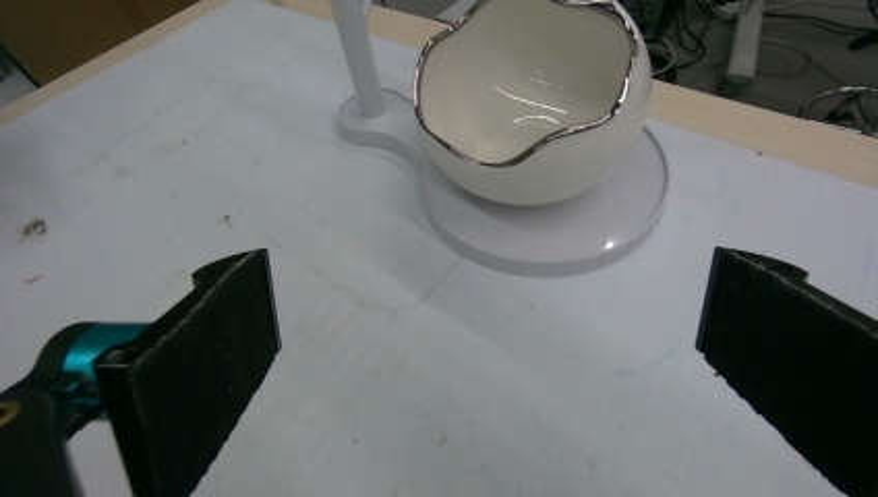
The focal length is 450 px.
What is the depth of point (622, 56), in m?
0.24
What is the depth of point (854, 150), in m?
0.34
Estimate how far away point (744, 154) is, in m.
0.32
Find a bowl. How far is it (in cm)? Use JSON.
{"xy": [535, 77], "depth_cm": 30.3}
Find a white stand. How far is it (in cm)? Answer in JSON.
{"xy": [562, 239], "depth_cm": 26.6}
